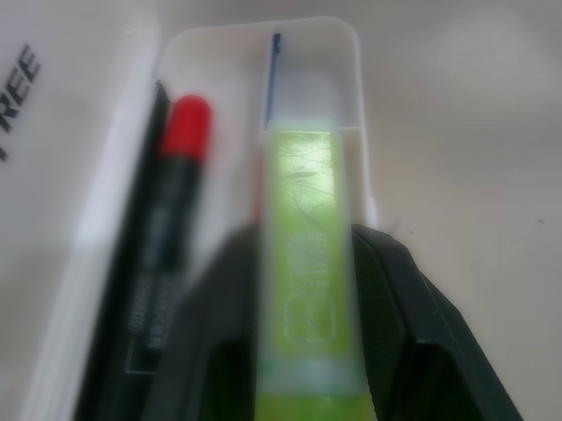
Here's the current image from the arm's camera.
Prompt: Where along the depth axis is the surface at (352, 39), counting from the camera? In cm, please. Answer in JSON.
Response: {"result_cm": 15.1}

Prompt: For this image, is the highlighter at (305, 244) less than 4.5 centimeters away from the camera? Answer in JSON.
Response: {"result": false}

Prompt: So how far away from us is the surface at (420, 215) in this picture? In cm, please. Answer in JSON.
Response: {"result_cm": 11.3}

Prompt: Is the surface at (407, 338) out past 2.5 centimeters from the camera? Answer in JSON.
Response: {"result": true}

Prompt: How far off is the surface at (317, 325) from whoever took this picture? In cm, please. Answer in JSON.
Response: {"result_cm": 8.0}

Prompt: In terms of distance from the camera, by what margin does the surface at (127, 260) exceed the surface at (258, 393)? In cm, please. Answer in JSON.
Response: {"result_cm": 4.5}

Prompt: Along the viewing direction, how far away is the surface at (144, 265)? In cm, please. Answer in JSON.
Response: {"result_cm": 10.9}

